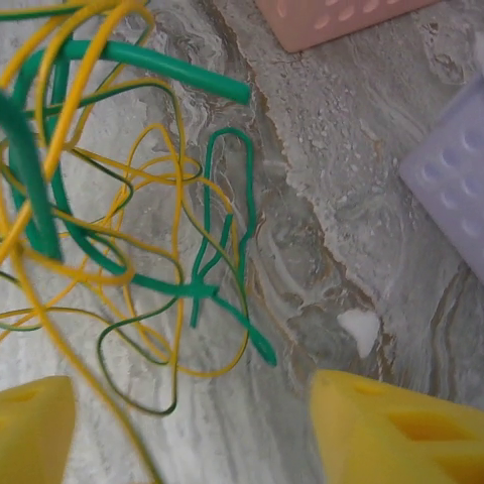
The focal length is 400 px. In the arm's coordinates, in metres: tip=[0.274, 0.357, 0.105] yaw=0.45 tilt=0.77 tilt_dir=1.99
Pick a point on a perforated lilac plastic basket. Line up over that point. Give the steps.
Perforated lilac plastic basket: pixel (457, 171)
Where the gripper would land: (189, 384)
Gap right in the image ≈ 0.114 m
Gap up in the image ≈ 0.082 m
Image right, in the arm's axes = (cos(yaw), sin(yaw)) = (cos(0.45), sin(0.45)) = (0.900, 0.435)
Image up, in the arm's axes = (-sin(yaw), cos(yaw)) = (-0.435, 0.900)
Move = gap right * image right + gap up * image up = 0.114 * (0.900, 0.435) + 0.082 * (-0.435, 0.900) = (0.067, 0.123) m
Goal = tip + move = (0.274, 0.357) + (0.067, 0.123) = (0.341, 0.480) m
Distance to move = sqrt(0.067^2 + 0.123^2) = 0.140 m
Already lined up (within 0.02 m)? 0.140 >= 0.02, so no
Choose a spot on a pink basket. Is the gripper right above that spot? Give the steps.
Pink basket: pixel (303, 24)
Where the gripper would land: (189, 384)
Gap right in the image ≈ 0.062 m
Gap up in the image ≈ 0.172 m
Image right, in the arm's axes = (cos(yaw), sin(yaw)) = (cos(0.45), sin(0.45)) = (0.900, 0.435)
Image up, in the arm's axes = (-sin(yaw), cos(yaw)) = (-0.435, 0.900)
Move = gap right * image right + gap up * image up = 0.062 * (0.900, 0.435) + 0.172 * (-0.435, 0.900) = (-0.019, 0.182) m
Goal = tip + move = (0.274, 0.357) + (-0.019, 0.182) = (0.255, 0.539) m
Distance to move = sqrt((-0.019)^2 + 0.182^2) = 0.183 m
Lined up (within 0.02 m)? 0.183 >= 0.02, so no
